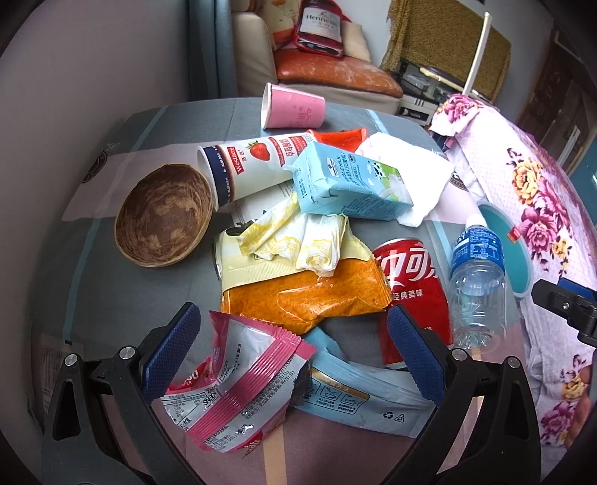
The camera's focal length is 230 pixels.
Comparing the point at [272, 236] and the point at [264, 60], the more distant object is the point at [264, 60].
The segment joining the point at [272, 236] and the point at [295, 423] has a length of 14.6 cm.
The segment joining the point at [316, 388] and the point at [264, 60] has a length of 102.1 cm.
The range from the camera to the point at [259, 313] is 15.8 cm.
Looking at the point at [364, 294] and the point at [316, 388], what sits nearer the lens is the point at [316, 388].
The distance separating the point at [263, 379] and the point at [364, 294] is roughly 8.6 cm.
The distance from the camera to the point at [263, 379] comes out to 11.5 cm.
